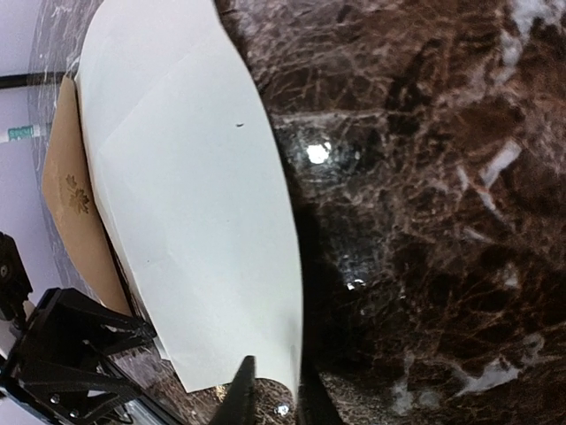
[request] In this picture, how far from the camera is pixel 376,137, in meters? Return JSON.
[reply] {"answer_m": 0.068}
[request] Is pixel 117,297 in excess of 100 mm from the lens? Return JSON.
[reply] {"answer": true}
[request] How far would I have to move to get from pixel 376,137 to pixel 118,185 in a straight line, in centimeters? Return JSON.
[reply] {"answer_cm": 16.5}
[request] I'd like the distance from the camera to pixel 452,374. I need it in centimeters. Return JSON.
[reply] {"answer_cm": 6.5}
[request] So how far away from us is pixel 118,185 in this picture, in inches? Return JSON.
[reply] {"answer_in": 6.9}
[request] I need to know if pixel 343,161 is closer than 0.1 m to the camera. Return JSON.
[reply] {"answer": true}
